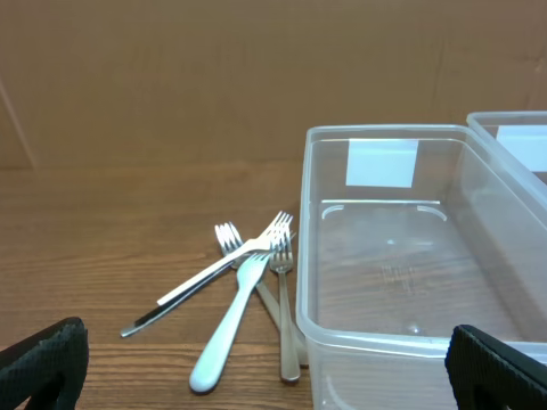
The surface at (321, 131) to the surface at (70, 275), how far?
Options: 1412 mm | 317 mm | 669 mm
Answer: 317 mm
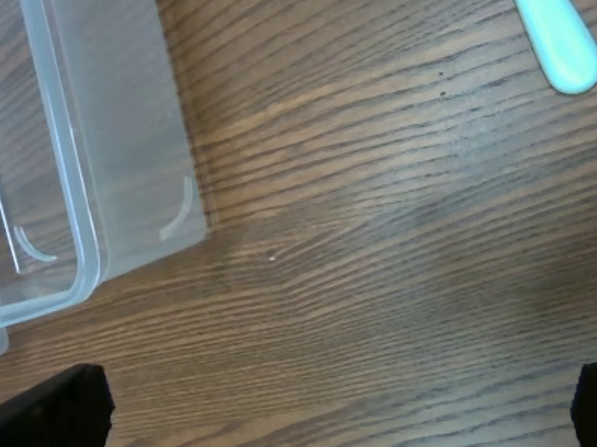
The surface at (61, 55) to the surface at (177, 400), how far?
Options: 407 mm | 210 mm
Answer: 210 mm
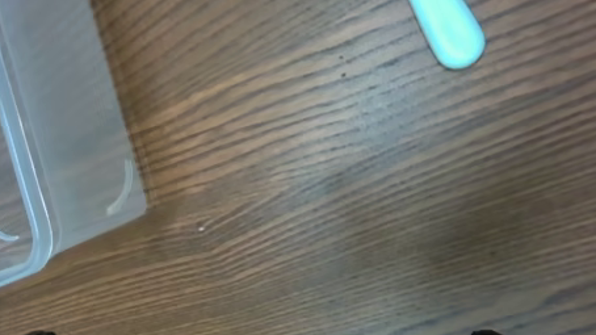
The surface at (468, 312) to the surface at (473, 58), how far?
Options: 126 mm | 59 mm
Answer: 126 mm
